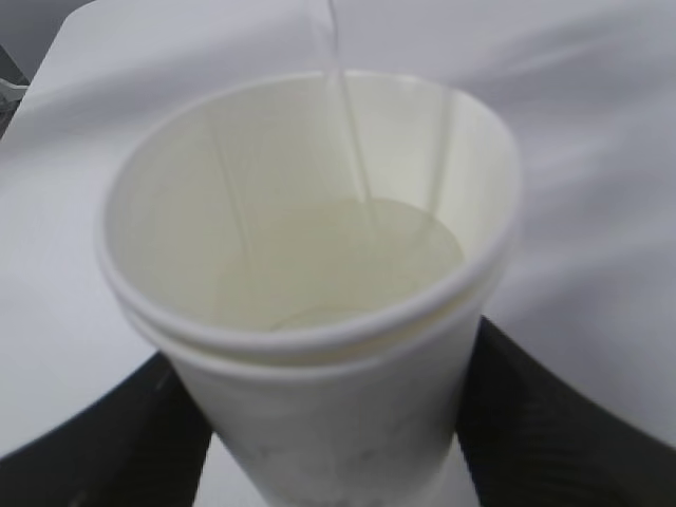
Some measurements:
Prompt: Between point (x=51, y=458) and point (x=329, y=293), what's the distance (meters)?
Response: 0.085 m

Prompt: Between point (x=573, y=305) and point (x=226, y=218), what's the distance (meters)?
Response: 0.132 m

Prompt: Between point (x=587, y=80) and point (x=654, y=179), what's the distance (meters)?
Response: 0.081 m

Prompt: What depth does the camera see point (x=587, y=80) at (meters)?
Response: 0.274 m

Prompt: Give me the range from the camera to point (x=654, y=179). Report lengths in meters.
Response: 0.218 m

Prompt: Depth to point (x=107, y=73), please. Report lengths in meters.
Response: 0.448 m

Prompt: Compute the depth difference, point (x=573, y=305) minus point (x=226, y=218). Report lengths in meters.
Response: 0.068 m

